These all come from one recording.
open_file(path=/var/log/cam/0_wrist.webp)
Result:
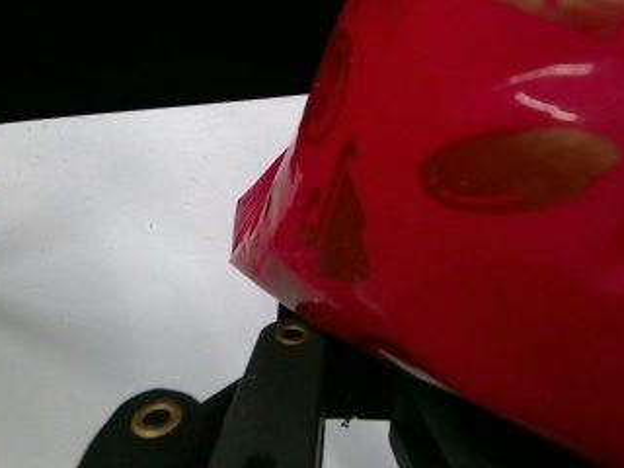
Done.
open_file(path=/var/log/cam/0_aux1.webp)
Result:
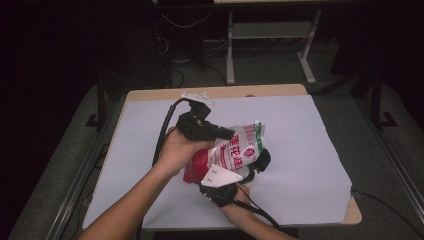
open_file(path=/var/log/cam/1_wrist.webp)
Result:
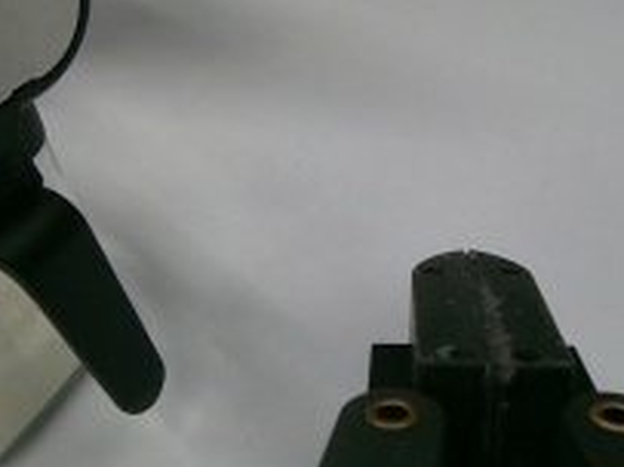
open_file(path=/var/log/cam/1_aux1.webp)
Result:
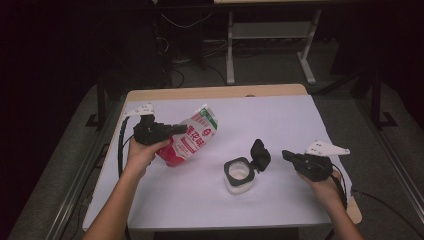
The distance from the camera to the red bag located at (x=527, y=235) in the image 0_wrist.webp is 4.6 cm.
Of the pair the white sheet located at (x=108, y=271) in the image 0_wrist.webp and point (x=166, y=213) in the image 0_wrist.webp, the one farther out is point (x=166, y=213) in the image 0_wrist.webp.
